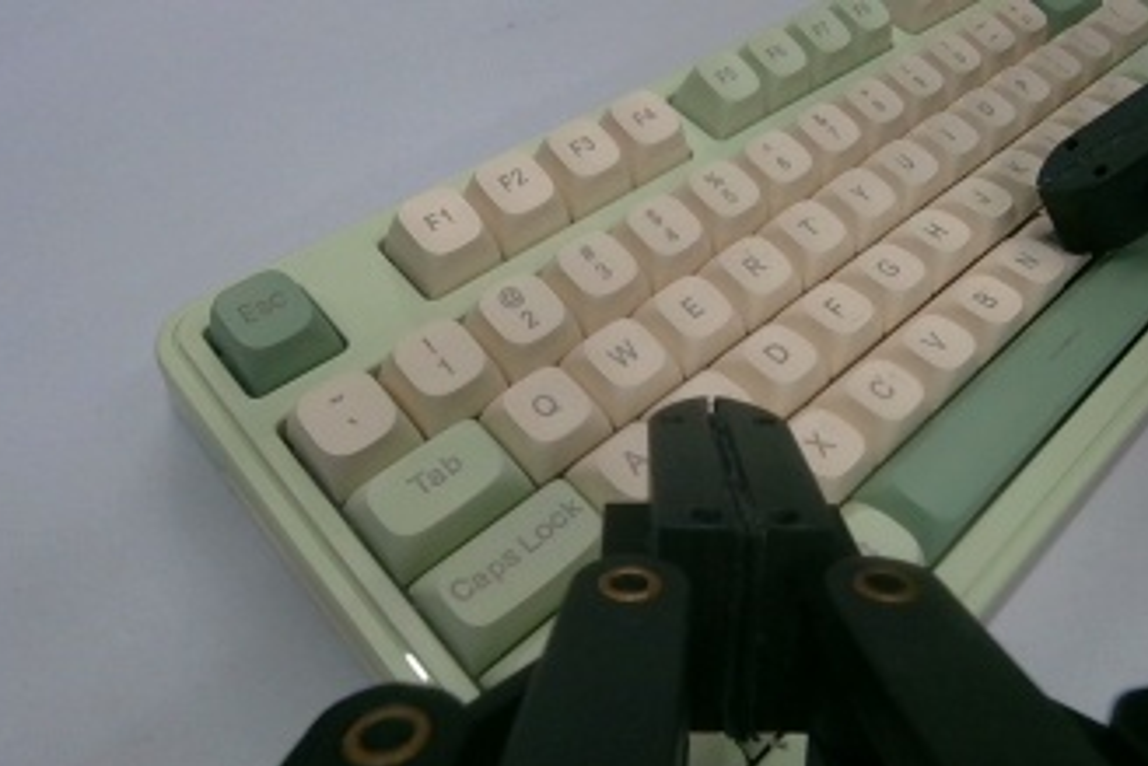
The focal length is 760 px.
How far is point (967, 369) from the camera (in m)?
0.15
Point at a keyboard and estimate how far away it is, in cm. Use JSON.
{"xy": [761, 239], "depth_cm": 16.6}
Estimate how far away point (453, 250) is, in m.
0.15
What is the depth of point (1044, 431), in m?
0.15
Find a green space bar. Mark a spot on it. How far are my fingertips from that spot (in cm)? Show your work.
Where the fingertips would meet: at (695, 470), depth ≈ 11.4 cm
Green space bar: at (936, 484), depth ≈ 13.8 cm
Forward = object depth - fingertip depth = 13.8 - 11.4 = 2.4 cm
Right of the fingertips ≈ 4.6 cm
Down from the fingertips ≈ 0.4 cm
Distance = √(forward² + right² + down²) = √(2.4² + 4.6² + 0.4²) = 5.2 cm
